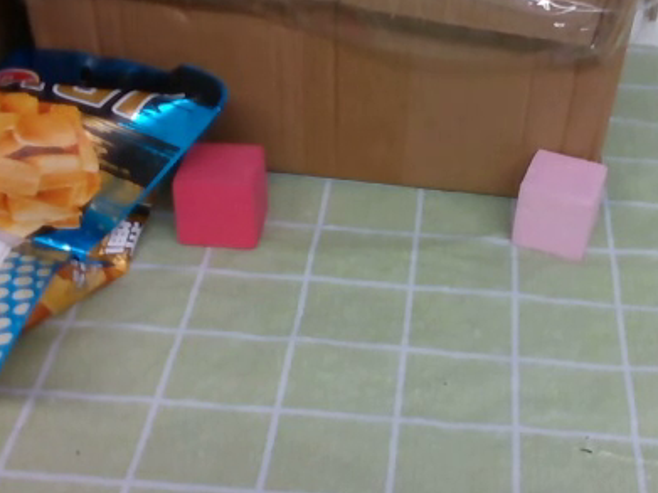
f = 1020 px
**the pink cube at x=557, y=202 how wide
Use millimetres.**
40 mm

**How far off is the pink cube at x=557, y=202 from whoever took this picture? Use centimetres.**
51.6 cm

